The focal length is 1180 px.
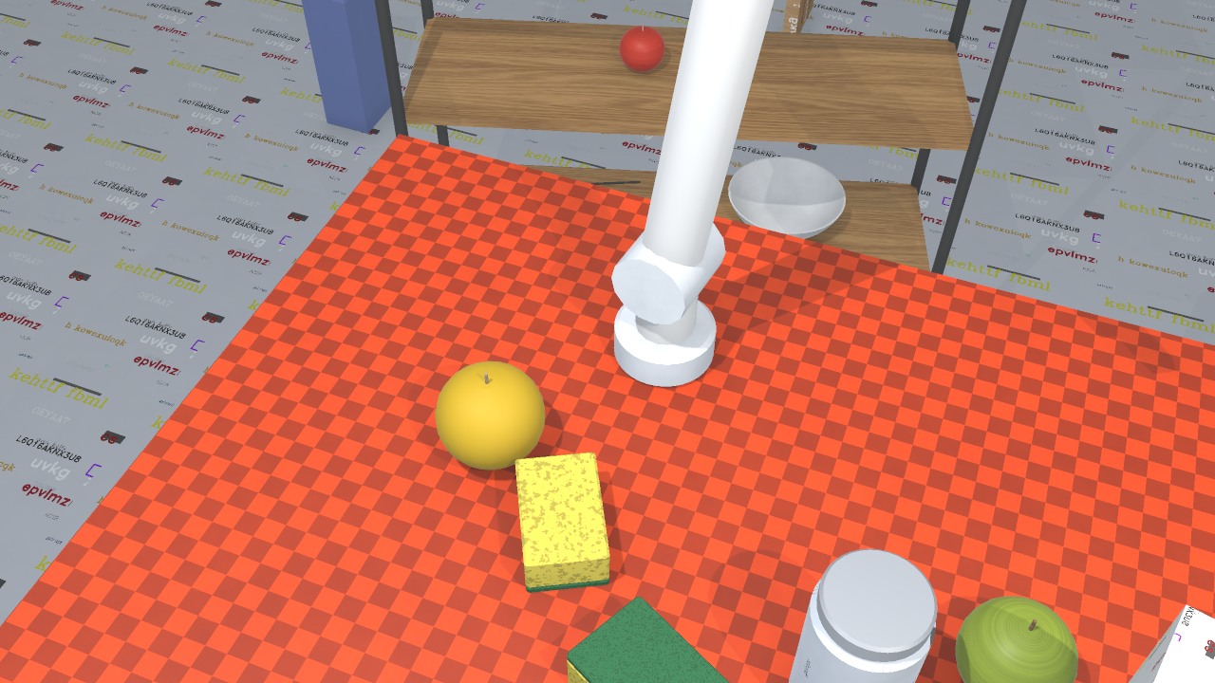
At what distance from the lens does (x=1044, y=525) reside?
0.867 m

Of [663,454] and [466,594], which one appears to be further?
[663,454]

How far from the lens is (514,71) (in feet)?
5.587

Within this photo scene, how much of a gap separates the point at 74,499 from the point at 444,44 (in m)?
0.939

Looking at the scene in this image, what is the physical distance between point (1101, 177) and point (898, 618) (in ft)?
6.695

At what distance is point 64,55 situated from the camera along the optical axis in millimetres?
2712

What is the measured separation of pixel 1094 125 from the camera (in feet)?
8.413

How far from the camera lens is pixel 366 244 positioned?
1.062 meters

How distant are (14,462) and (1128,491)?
68.12 inches

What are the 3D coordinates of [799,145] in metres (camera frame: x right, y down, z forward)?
(0.409, -0.417, 2.511)

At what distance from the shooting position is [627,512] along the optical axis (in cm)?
87.2

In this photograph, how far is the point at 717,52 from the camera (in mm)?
718

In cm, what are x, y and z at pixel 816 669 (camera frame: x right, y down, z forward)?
(12.4, 19.4, 69.8)

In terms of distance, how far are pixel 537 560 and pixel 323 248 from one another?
15.91 inches

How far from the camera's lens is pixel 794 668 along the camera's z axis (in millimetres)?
747

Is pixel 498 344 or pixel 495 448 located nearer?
pixel 495 448

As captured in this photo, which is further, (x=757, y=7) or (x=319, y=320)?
(x=319, y=320)

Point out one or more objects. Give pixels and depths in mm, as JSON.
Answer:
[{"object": "sponge", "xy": [562, 523], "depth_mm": 821}]
